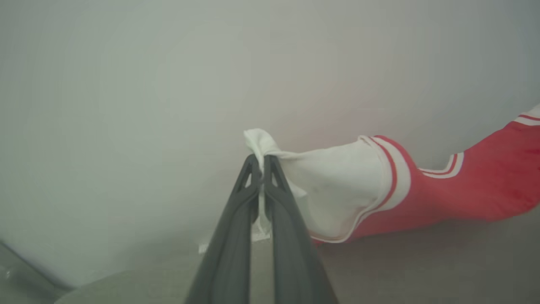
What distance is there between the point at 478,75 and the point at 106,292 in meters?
0.695

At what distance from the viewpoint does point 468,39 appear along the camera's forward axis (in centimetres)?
33.0

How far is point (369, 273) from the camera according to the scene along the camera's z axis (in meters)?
0.238

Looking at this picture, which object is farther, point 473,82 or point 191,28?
point 473,82

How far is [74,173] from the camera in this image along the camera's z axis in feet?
1.236

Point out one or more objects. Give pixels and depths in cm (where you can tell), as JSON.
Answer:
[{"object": "pale wall", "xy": [168, 63], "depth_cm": 30.7}, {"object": "garment", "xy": [464, 189]}]

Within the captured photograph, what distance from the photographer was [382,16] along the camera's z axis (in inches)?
12.00

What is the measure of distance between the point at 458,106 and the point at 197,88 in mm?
486

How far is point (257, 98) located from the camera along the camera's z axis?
0.343 m

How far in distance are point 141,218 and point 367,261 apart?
1.451ft

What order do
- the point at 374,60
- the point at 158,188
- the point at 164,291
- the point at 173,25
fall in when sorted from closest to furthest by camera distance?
the point at 164,291 < the point at 173,25 < the point at 374,60 < the point at 158,188

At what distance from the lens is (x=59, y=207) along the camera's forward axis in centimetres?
41.0

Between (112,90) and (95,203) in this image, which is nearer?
(112,90)

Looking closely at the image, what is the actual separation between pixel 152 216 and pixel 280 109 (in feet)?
1.173

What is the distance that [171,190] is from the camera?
0.412 meters

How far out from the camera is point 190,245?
0.486 metres

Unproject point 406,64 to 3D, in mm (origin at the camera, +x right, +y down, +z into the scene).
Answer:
(232, -138, 340)

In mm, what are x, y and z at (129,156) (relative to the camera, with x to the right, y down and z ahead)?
(-254, 18, 370)
